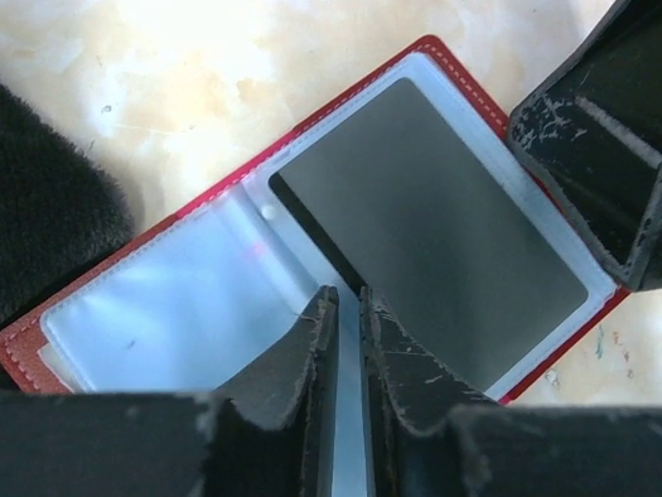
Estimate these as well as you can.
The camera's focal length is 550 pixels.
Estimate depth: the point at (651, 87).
around 10.9 cm

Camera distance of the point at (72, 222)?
around 14.2 cm

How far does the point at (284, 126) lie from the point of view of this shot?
around 17.1 cm

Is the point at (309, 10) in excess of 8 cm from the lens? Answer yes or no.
yes

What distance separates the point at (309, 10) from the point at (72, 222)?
around 10.0 cm

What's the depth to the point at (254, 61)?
around 17.4 cm

